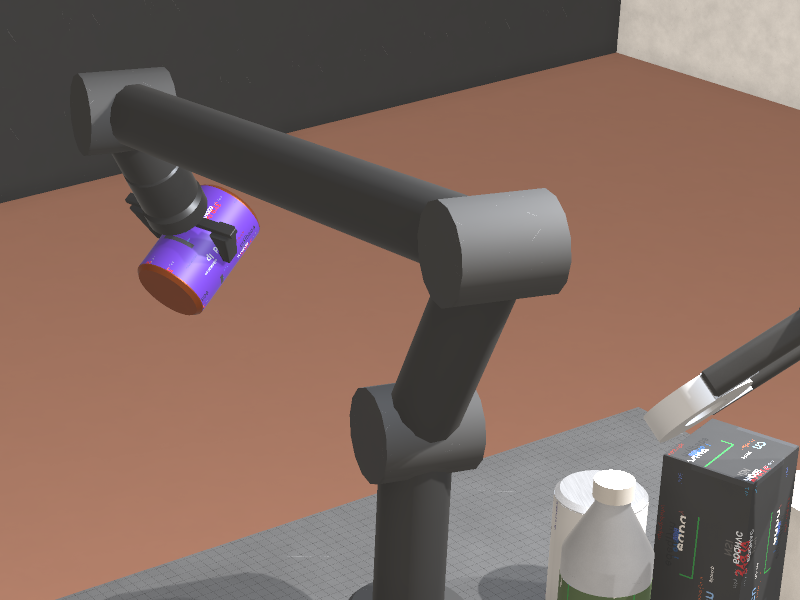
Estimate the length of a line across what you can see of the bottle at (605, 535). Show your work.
Real size ≈ 5.5 cm
Opposite edges: (569, 533), (647, 539)
Size in pixels = √((647 − 569)² + (539 − 533)²) = 78 px
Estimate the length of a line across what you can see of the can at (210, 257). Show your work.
Real size ≈ 6.2 cm
Opposite edges: (178, 234), (230, 271)
Size in pixels = √((230 − 178)² + (271 − 234)²) = 64 px
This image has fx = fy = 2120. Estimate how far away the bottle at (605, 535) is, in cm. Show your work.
Depth = focal length × real size ÷ size in pixels = 2120 × 5.5 ÷ 78 = 149.5 cm
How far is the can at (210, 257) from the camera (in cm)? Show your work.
Depth = focal length × real size ÷ size in pixels = 2120 × 6.2 ÷ 64 = 205.4 cm
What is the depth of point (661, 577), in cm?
155.6
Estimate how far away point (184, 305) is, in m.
2.02
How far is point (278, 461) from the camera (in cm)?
378.4
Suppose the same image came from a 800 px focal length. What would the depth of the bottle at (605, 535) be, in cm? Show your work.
Depth = focal length × real size ÷ size in pixels = 800 × 5.5 ÷ 78 = 56.4 cm
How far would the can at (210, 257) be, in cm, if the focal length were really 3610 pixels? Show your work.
Depth = focal length × real size ÷ size in pixels = 3610 × 6.2 ÷ 64 = 349.7 cm
